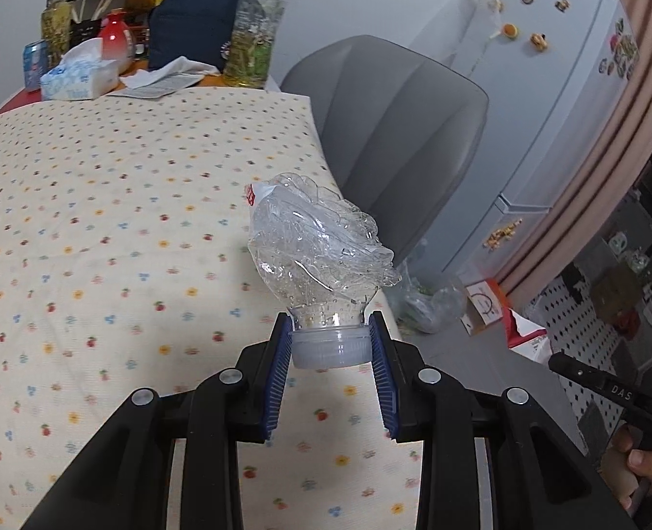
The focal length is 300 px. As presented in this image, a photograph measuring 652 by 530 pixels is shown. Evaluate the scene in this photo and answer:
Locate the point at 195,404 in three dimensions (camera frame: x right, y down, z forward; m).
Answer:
(-0.032, 0.035, 0.063)

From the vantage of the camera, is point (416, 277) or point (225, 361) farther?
point (416, 277)

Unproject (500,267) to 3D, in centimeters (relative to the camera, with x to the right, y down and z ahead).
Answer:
(86.7, 2.4, 130.5)

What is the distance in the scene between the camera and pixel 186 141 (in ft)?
1.01

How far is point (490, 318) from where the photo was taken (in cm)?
117.5

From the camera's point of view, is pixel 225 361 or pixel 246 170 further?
pixel 246 170

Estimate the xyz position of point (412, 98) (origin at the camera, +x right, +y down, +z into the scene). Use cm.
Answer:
(18.0, -34.2, 53.3)

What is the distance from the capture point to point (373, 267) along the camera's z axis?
0.371 feet

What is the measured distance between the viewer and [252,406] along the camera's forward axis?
0.07m

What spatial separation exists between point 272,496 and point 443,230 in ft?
3.80

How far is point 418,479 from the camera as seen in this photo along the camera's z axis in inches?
5.90

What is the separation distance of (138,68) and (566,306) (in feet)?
8.35

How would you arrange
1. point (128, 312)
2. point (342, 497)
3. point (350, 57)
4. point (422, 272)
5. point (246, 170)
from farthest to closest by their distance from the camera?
1. point (422, 272)
2. point (350, 57)
3. point (246, 170)
4. point (128, 312)
5. point (342, 497)

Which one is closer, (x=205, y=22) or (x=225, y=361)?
(x=225, y=361)

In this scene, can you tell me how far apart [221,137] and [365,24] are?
809 mm

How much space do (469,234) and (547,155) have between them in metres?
0.42

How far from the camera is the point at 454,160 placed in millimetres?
446

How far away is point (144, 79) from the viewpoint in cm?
40.1

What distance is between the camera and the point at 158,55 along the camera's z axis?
41.2 cm

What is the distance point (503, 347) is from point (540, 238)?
1.803 ft

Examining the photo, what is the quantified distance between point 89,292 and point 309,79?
2.084 ft

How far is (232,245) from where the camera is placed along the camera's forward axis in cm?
23.2

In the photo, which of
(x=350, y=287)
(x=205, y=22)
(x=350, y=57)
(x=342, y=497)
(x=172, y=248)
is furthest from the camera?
(x=350, y=57)
